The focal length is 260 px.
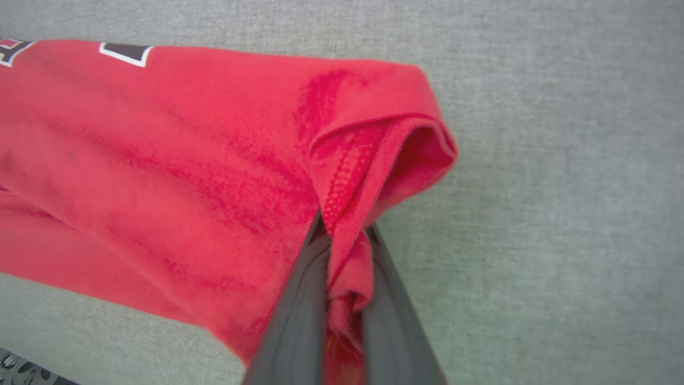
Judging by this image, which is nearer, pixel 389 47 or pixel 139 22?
pixel 389 47

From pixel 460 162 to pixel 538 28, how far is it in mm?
64

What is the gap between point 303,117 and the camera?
104 mm

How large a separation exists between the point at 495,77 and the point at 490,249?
0.07m

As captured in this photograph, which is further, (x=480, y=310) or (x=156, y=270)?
(x=156, y=270)

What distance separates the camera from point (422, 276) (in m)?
0.11

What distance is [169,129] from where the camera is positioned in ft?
0.41

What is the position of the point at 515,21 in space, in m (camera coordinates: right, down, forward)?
(0.072, -0.069, 0.104)

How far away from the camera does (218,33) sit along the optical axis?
0.411ft

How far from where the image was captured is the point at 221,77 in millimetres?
115

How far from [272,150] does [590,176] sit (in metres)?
0.13

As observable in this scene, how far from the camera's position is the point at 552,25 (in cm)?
10.2

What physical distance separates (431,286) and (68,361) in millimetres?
222

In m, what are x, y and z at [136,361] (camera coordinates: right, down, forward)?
(-0.111, 0.095, 0.137)

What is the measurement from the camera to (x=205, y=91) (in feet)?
0.39

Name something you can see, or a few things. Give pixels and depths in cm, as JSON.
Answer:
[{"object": "garment", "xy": [161, 161], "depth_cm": 12.6}]

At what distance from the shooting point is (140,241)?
12.8 cm

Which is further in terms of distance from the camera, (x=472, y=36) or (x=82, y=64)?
(x=82, y=64)
